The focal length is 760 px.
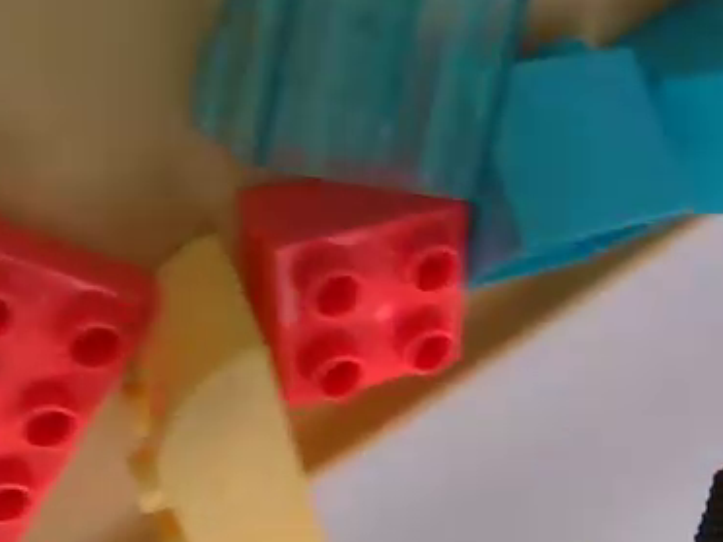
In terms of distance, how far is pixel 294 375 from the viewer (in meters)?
0.125

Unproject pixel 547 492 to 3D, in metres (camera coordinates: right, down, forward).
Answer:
(0.050, 0.060, 0.209)

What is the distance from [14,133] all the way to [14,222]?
1.4cm

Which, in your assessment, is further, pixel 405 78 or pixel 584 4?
pixel 584 4

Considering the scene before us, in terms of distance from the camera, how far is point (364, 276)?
119 mm

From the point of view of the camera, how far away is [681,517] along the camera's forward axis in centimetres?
24.6

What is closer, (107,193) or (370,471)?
(107,193)

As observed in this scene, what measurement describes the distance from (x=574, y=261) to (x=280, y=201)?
0.194ft

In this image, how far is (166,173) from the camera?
0.119 meters

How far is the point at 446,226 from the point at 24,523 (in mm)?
87

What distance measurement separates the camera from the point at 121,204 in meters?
0.119

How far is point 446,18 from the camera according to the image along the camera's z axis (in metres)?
0.100

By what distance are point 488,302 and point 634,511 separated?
0.112m

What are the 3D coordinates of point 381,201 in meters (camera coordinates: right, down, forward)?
(0.003, -0.011, 0.121)

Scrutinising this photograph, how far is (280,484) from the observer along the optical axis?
119 millimetres

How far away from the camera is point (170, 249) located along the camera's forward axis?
0.413 feet

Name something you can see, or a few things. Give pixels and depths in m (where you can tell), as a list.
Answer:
- red block (360,290): 0.119 m
- clear teal block (360,55)
- pale yellow curved block (234,463): 0.114 m
